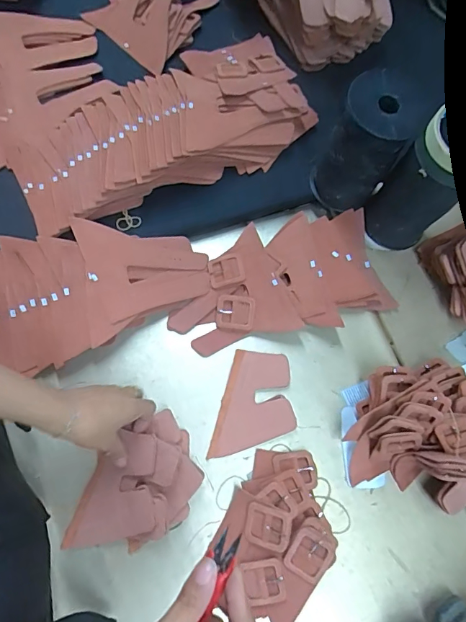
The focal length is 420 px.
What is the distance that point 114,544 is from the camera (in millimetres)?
507

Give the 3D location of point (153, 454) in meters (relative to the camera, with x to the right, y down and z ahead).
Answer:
(-0.094, 0.169, 0.499)

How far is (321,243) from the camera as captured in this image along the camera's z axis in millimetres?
617

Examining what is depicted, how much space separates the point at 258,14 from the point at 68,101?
36.4cm

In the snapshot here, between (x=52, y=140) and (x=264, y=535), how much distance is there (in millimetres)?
599

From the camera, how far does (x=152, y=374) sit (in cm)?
57.3

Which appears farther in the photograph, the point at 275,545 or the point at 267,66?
the point at 267,66

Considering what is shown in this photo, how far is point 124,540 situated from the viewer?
0.507 m

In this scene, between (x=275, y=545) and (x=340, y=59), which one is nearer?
(x=275, y=545)

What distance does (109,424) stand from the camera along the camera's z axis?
0.441 meters

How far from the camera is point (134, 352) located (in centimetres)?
57.9

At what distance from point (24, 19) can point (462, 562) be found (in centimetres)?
101.3

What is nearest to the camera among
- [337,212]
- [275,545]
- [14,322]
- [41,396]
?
[41,396]

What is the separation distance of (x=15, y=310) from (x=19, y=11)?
0.531 metres

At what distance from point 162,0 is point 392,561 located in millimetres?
886

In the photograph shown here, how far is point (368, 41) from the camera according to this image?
689mm

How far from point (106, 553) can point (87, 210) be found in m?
0.429

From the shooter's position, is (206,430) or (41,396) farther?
(206,430)

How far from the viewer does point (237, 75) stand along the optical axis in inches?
25.78

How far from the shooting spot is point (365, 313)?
621 millimetres

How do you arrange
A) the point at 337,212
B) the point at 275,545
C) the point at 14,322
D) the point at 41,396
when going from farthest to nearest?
the point at 337,212 → the point at 14,322 → the point at 275,545 → the point at 41,396

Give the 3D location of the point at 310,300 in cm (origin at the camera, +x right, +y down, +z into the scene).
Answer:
(10.7, -1.5, 58.0)

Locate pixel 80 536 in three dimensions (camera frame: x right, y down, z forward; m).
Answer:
(-0.179, 0.264, 0.496)
